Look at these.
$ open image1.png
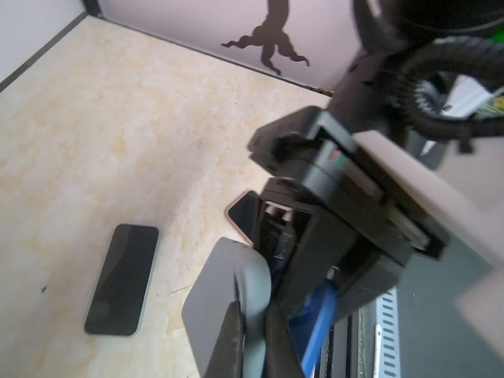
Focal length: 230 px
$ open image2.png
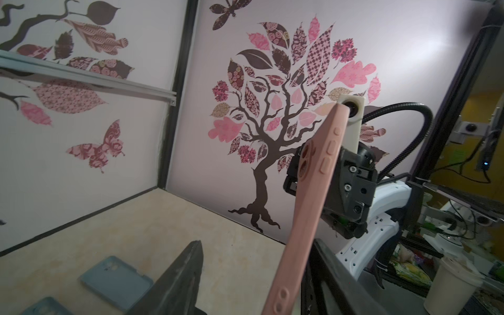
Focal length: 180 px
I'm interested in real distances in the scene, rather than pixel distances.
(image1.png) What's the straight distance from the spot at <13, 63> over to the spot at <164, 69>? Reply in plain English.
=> Around 0.327 metres.
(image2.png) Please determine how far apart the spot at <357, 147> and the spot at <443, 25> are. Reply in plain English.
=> Best guess: 0.763 metres.
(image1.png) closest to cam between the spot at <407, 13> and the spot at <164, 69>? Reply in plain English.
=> The spot at <407, 13> is closest.
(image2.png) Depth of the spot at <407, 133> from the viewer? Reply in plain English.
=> Roughly 0.661 metres.
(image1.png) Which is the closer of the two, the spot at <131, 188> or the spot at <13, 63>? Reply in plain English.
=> It's the spot at <131, 188>.
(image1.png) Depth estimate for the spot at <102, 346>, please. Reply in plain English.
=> The spot at <102, 346> sits about 0.313 metres away.
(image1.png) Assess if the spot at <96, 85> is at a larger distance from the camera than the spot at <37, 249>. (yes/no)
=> Yes.
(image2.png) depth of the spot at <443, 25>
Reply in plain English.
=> About 0.610 metres from the camera.
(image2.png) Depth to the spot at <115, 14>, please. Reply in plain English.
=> About 0.535 metres from the camera.
